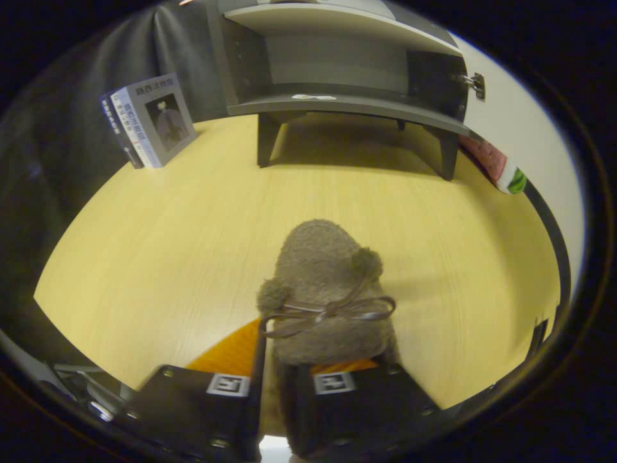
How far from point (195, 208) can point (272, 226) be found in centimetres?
12.4

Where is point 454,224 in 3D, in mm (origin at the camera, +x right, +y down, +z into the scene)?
(209, -14, 249)

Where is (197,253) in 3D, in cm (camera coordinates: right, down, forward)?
(-12.9, 2.8, 22.1)

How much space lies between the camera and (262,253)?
224mm

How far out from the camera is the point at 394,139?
1.357ft

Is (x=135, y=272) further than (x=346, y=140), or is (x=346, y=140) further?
(x=346, y=140)

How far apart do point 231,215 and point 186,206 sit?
83mm

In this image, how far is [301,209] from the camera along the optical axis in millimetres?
264

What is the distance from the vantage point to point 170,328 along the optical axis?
0.522ft

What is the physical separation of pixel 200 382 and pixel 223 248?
0.615 ft

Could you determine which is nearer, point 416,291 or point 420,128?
point 416,291

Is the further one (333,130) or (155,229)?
(333,130)

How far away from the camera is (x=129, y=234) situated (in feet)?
0.767

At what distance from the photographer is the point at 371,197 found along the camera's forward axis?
0.909 feet

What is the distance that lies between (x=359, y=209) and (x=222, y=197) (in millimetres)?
192

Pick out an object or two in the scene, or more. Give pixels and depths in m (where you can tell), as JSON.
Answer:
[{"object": "pale wooden table", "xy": [175, 231], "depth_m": 0.240}, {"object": "shoe cabinet", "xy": [341, 71]}]

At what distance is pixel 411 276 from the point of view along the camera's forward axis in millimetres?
199

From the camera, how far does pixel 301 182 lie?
0.985 feet
